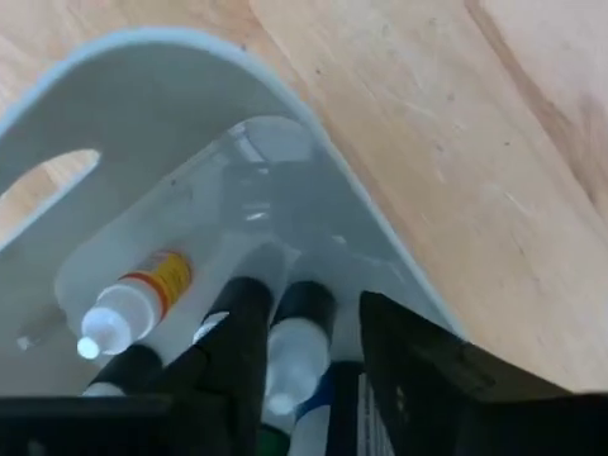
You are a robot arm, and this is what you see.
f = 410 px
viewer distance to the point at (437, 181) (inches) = 5.0
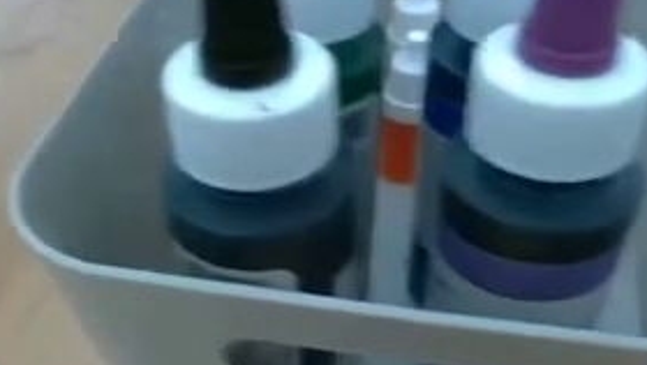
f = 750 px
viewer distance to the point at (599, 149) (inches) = 4.7
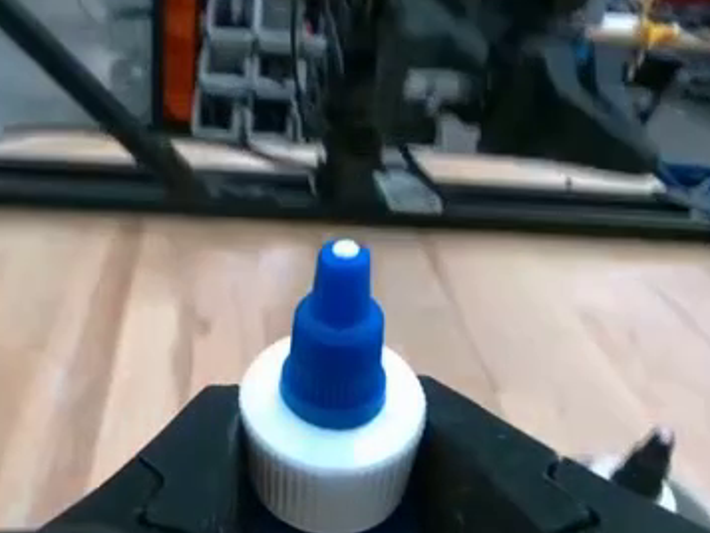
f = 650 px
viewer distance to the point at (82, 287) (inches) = 17.1
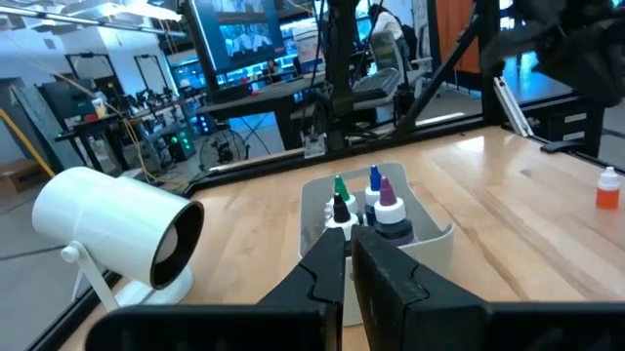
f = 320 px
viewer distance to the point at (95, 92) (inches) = 151.1
